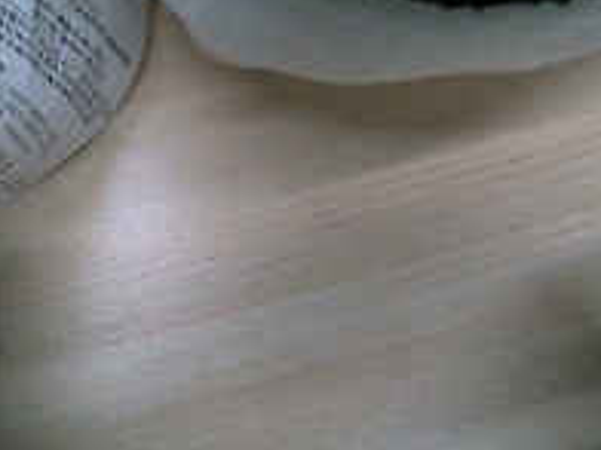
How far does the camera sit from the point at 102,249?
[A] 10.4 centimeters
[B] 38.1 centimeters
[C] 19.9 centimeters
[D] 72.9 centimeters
[A]
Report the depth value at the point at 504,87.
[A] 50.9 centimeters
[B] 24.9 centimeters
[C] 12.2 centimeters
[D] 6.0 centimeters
[C]
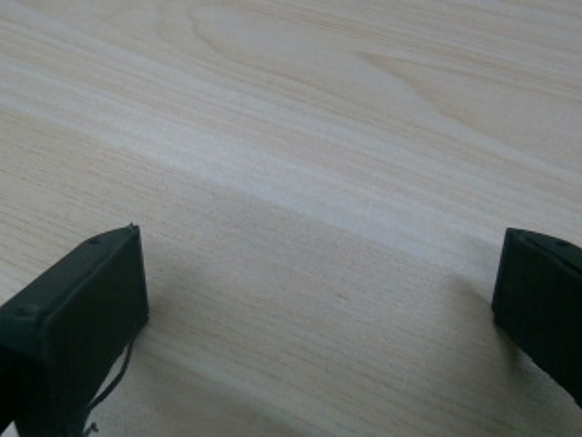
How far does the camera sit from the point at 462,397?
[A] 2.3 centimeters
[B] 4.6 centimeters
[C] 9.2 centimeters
[C]
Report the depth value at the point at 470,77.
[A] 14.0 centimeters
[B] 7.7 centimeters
[A]
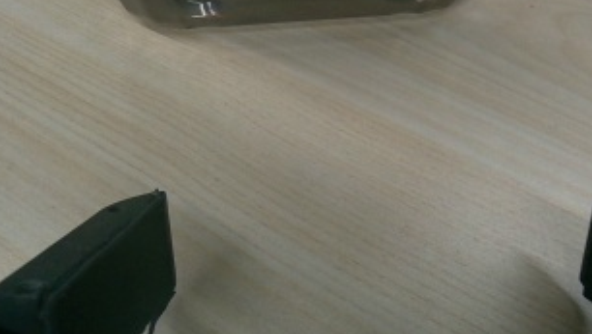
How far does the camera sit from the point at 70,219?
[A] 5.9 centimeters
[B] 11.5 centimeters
[B]
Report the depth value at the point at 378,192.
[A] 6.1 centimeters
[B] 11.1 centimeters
[B]
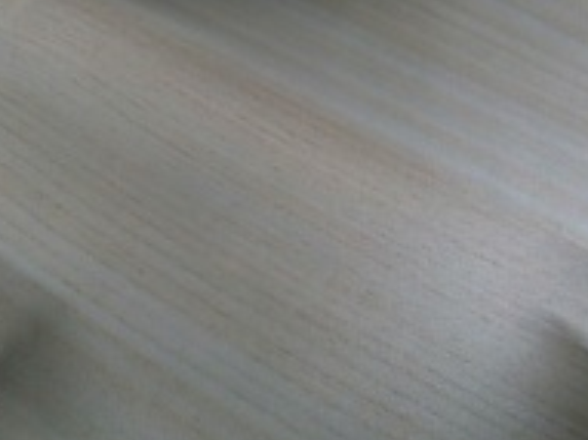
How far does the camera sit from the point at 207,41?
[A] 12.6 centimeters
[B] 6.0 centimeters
[A]
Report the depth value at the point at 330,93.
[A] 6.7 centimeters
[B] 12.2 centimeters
[B]
